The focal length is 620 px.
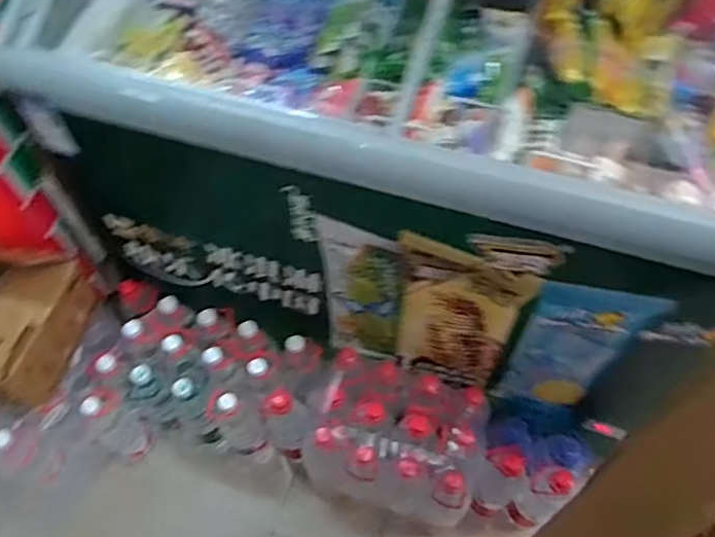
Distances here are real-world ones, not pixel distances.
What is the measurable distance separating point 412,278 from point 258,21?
0.519m

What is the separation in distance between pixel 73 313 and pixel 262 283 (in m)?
0.373

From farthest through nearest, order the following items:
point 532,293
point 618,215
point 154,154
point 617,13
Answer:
1. point 154,154
2. point 617,13
3. point 532,293
4. point 618,215

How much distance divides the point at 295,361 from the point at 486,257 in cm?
55.8

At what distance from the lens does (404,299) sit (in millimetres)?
1039

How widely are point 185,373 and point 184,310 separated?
0.173 meters

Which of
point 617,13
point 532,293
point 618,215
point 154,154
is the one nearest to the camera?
point 618,215

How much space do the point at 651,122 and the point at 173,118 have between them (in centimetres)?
67.9

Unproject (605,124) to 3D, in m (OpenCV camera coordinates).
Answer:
(0.358, -0.201, 0.960)

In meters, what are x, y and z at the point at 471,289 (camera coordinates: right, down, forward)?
(0.173, 0.037, 0.962)

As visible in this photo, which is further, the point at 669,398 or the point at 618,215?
the point at 669,398

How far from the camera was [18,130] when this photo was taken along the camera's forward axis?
113.2cm

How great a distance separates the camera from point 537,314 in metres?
0.958

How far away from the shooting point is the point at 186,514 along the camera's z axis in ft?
4.931

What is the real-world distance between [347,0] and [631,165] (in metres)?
0.547

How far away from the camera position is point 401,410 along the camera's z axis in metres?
1.208

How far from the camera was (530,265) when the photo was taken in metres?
0.848

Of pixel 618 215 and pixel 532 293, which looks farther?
pixel 532 293

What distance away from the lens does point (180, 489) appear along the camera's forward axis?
1.479 m

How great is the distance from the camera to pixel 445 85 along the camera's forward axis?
1.022 m

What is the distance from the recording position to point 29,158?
1166 millimetres

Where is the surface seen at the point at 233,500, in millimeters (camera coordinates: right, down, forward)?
(-320, 597, 1506)

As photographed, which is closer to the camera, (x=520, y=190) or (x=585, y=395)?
(x=520, y=190)
